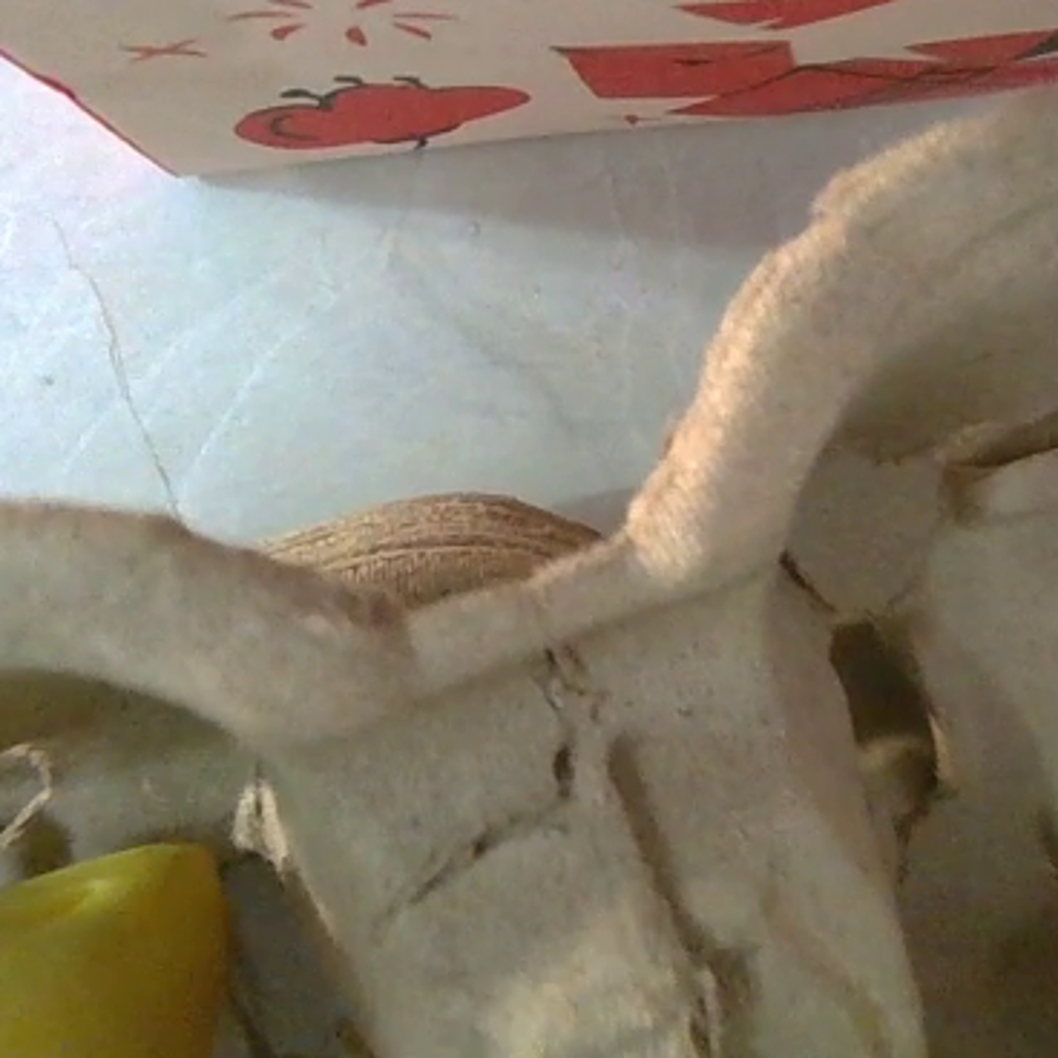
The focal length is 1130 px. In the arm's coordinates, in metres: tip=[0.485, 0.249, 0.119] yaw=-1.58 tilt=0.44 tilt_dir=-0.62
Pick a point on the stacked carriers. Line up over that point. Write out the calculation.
Stacked carriers: pixel (628, 740)
Where the gripper would land: (686, 907)
Offset right in the image ≈ -0.009 m
Offset up in the image ≈ 0.022 m
Image right, in the arm's axes = (cos(yaw), sin(yaw)) = (cos(-1.58), sin(-1.58)) = (-0.009, -1.000)
Image up, in the arm's axes = (-sin(yaw), cos(yaw)) = (1.000, -0.009)
Move = offset right · image right + offset up · image up = -0.009 · (-0.009, -1.000) + 0.022 · (1.000, -0.009) = (0.022, 0.009) m
New position = tip + move = (0.485, 0.249) + (0.022, 0.009) = (0.507, 0.258) m
Distance to move = √(0.022² + 0.009²) = 0.024 m
Lined up before the move (within 0.02 m)? 0.024 ≥ 0.02, so no
